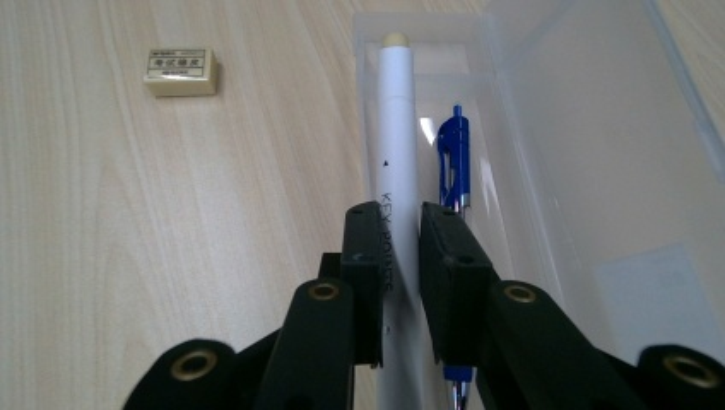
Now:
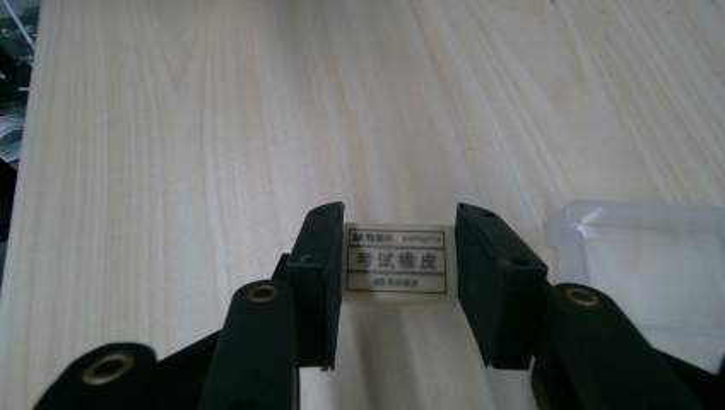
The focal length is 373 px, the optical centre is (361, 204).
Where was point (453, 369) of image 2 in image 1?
[288, 128]
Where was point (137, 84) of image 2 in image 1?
out of view
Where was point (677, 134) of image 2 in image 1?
out of view
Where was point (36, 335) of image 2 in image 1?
out of view
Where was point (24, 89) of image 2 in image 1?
out of view
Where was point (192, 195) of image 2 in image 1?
[92, 40]
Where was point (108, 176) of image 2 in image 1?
[18, 30]
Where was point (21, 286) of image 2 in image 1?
out of view
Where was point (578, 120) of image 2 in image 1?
out of view
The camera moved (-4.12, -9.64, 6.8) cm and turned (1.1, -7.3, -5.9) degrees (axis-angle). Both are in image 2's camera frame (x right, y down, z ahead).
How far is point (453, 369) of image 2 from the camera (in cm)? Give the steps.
In image 1: (288, 128)
Lens distortion: small
With the camera's turn undone = (288, 128) rotated by (-1.1, 7.3, 5.9) degrees = (344, 132)
Shift in y = 132 - 369 = -237 px
Pixels from centre = 132 - 204 = -72 px
Depth = (focal length × move down - pixels from centre × move ahead) / shift = (373 × (-9.64) - (-72) × 6.8) / (-237) = (-3595.72 - (-489.6)) / (-237) = -3106.12 / (-237) = 13.1 cm
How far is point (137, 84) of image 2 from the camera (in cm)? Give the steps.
In image 1: out of view, so can't triangulate
Depth by eye ≈ 17.5 cm
